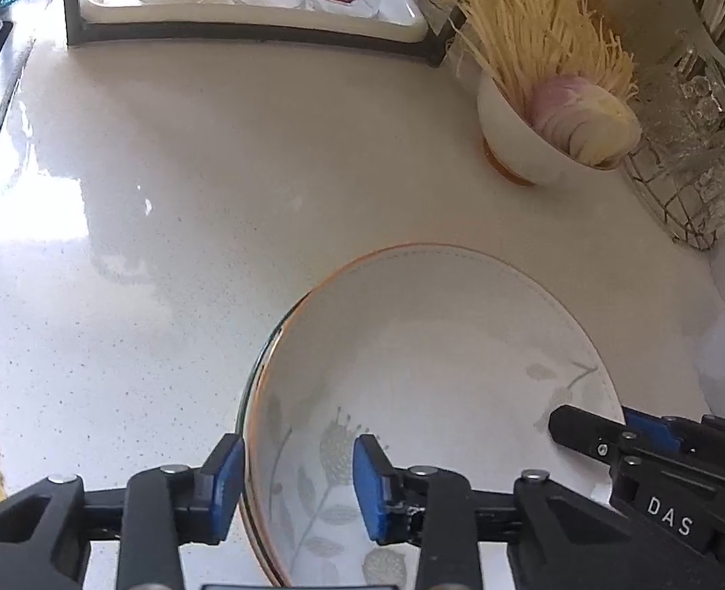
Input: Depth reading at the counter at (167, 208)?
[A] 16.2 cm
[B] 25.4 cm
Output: [B]
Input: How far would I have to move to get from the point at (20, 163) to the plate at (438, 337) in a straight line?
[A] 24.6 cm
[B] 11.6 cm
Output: [A]
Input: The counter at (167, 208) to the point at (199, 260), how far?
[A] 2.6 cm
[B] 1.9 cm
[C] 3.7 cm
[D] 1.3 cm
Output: [C]
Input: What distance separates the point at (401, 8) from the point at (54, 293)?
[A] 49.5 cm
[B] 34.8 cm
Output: [B]
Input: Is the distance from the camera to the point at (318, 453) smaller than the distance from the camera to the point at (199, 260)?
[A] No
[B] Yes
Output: [B]
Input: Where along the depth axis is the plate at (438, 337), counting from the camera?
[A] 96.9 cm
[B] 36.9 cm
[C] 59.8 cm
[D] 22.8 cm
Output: [D]
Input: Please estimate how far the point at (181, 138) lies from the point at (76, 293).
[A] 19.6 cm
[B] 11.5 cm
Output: [B]
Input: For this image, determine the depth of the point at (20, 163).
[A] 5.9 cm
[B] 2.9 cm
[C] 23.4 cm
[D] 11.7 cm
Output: [C]
